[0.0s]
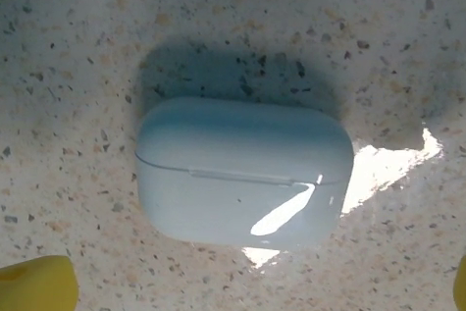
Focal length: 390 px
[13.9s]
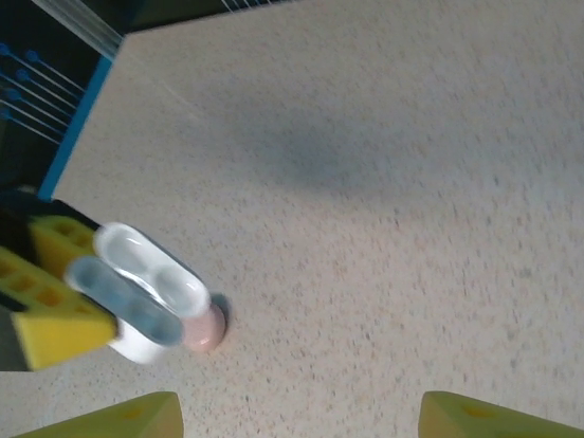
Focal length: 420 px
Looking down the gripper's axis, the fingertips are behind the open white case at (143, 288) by 4 inches.
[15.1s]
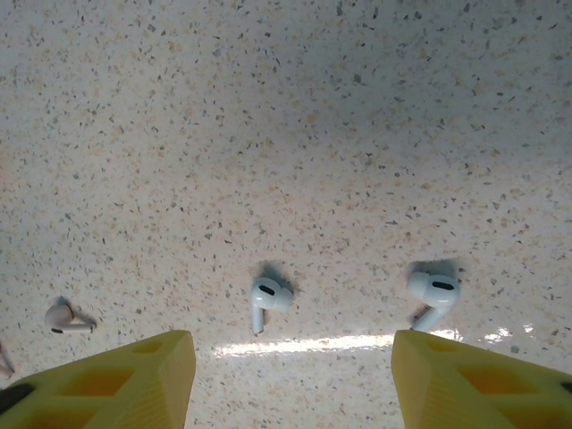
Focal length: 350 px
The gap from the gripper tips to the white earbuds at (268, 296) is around 3 inches.
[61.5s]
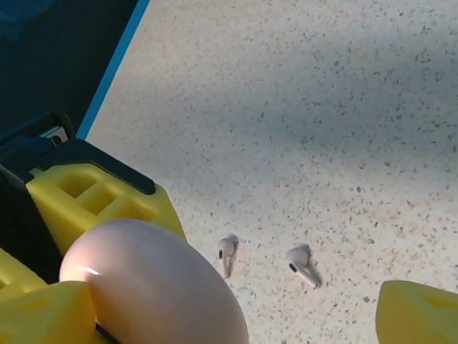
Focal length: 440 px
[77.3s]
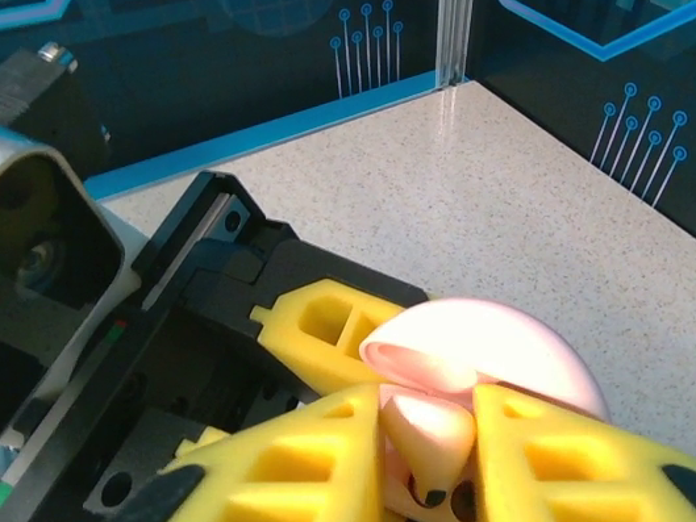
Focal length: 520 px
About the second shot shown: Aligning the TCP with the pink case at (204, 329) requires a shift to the left.
